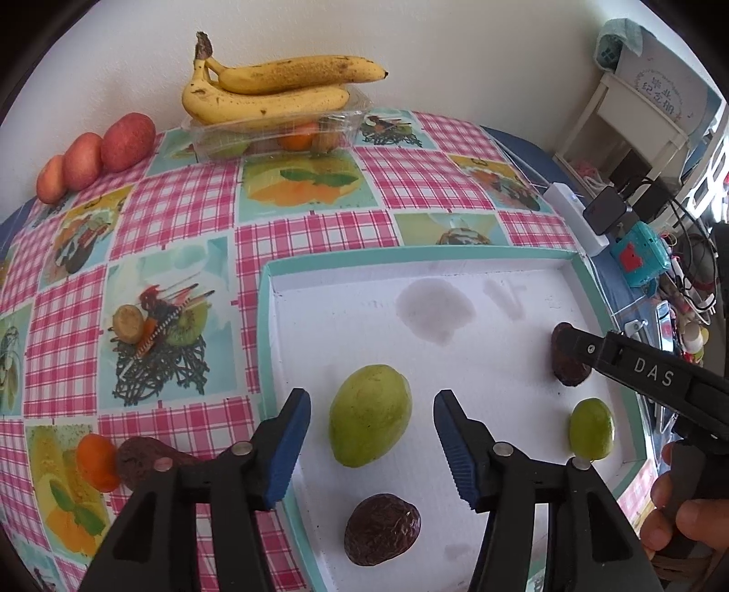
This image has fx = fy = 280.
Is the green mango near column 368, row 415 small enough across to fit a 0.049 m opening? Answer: yes
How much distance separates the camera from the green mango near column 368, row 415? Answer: I'd estimate 0.119 m.
